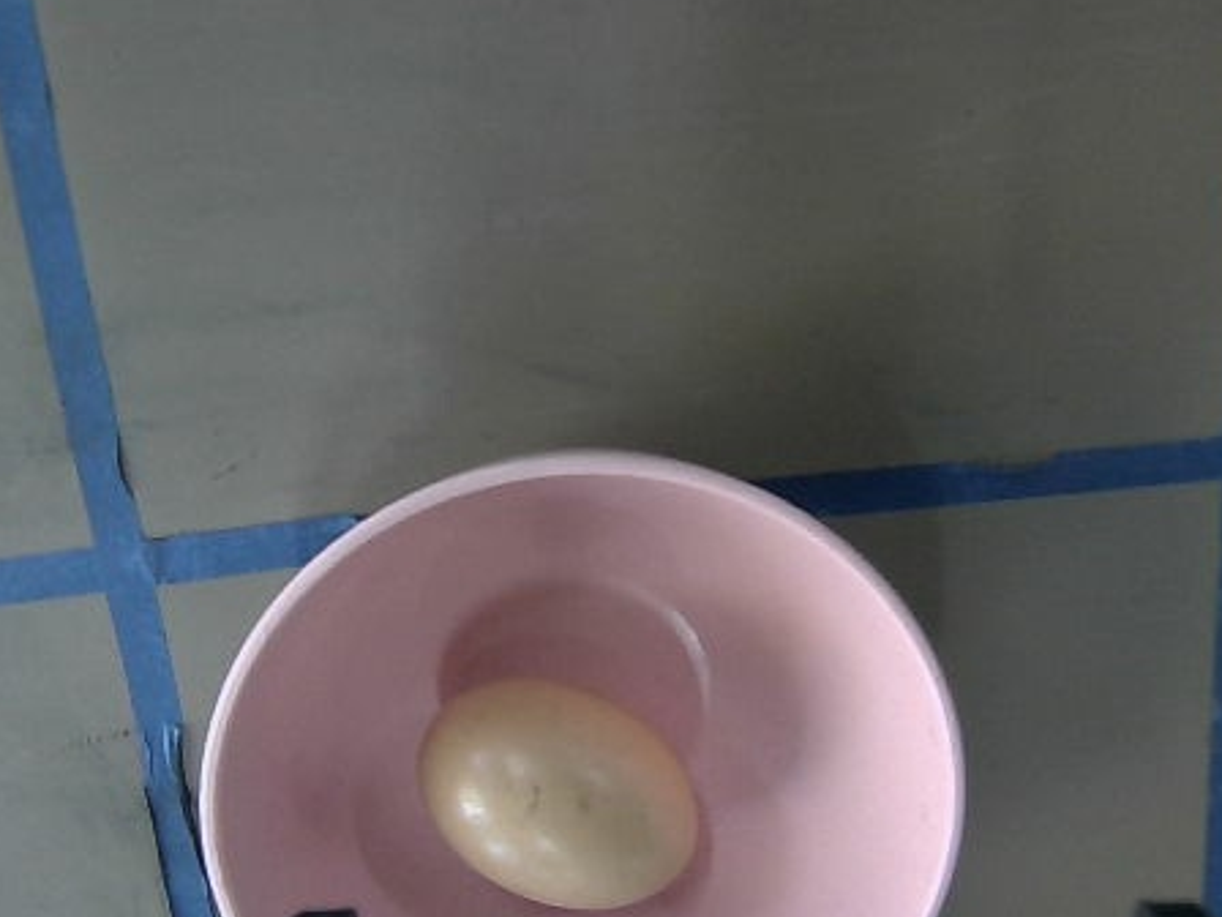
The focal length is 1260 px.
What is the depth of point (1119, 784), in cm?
29.2
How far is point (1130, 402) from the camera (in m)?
0.267
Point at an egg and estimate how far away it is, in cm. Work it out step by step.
Location: (552, 787)
Edge pixels: (428, 730), (689, 860)
Size in the image = √((689 − 428)² + (860 − 730)²) = 292 px
Real size ≈ 5.8 cm
Depth = focal length × real size / size in the image = 1260 × 5.8 / 292 = 25.0 cm
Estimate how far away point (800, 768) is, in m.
0.264
